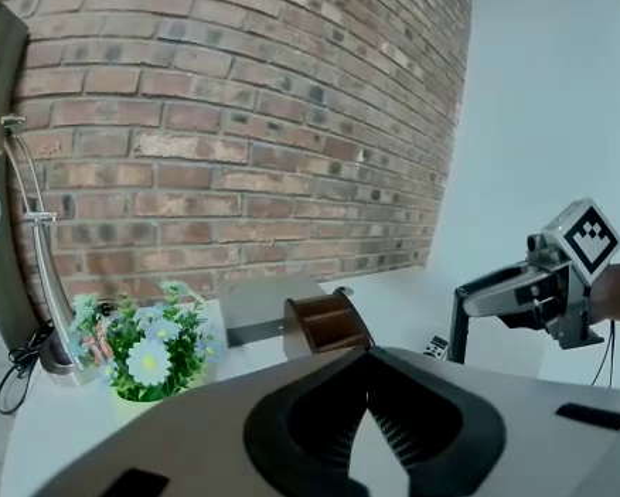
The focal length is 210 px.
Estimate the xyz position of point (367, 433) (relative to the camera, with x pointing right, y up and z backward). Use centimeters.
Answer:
(6.6, -26.3, -23.9)

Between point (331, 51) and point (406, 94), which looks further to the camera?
point (406, 94)

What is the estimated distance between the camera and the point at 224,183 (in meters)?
0.462

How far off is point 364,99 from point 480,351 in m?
0.741

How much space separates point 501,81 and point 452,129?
321 mm

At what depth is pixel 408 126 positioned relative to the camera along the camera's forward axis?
623 mm

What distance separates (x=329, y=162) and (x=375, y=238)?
0.322 meters

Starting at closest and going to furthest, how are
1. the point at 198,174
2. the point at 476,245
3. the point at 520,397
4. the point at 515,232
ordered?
the point at 520,397 → the point at 198,174 → the point at 515,232 → the point at 476,245

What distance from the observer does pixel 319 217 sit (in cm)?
59.8

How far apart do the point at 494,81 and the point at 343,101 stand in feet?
2.476

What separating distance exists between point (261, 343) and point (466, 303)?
0.369 m

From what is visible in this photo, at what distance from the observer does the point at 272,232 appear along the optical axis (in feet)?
1.812

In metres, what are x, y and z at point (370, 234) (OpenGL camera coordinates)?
(0.203, 0.049, -0.709)

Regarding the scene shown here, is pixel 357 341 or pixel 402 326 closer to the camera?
pixel 357 341

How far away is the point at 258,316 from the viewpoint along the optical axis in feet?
1.367

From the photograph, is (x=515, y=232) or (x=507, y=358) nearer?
(x=507, y=358)

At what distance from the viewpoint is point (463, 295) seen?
20.3cm

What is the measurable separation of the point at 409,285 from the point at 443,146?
61.4cm

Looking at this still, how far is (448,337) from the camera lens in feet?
1.328

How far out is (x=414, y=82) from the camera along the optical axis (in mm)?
568

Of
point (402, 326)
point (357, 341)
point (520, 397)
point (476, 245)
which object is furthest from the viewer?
point (476, 245)

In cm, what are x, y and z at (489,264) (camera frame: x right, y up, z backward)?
(72.0, -6.9, -67.5)

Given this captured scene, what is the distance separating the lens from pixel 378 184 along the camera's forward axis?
2.139 ft
